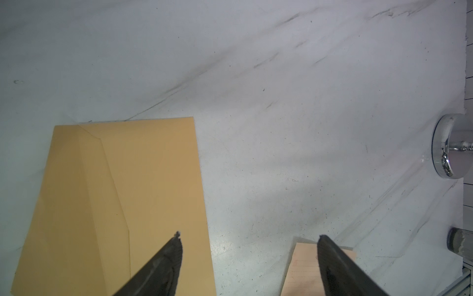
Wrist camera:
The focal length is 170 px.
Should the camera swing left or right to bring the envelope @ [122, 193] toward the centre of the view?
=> left
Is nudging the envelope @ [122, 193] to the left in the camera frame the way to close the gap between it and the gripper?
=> no
